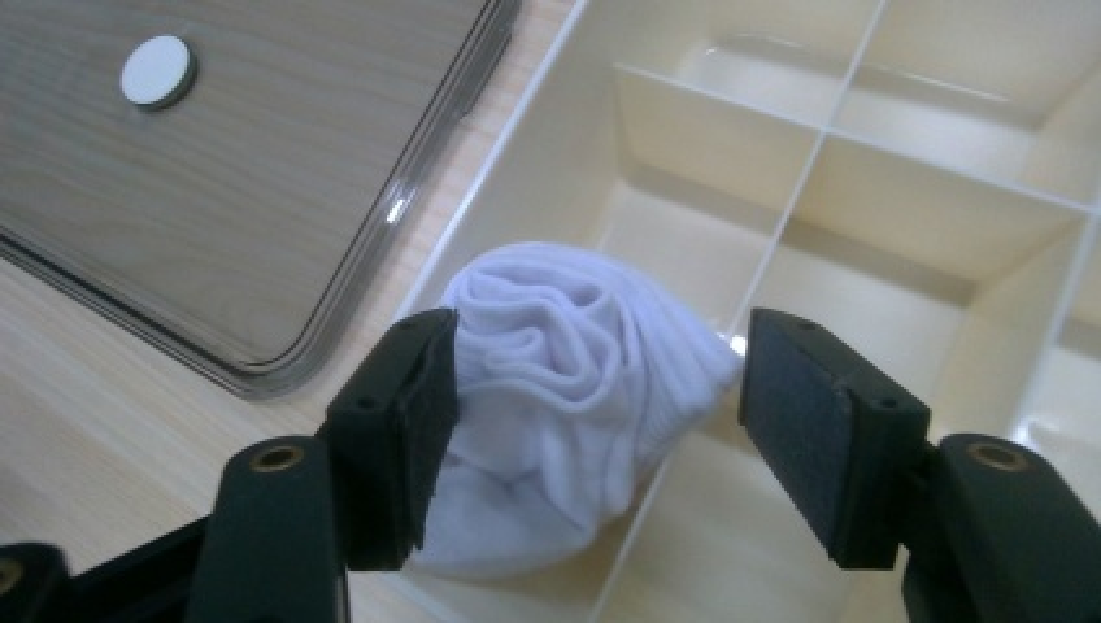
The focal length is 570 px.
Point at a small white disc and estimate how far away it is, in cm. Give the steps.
Location: (159, 71)
Endpoints: (129, 101), (186, 44)
Apparent span = √((186 - 129)² + (101 - 44)²) = 81 px
True span ≈ 3.6 cm
Distance = focal length · true span / apparent span = 570 · 3.6 / 81 = 25.3 cm
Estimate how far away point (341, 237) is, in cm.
21.4
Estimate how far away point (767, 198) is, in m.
0.17
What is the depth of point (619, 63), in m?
0.15
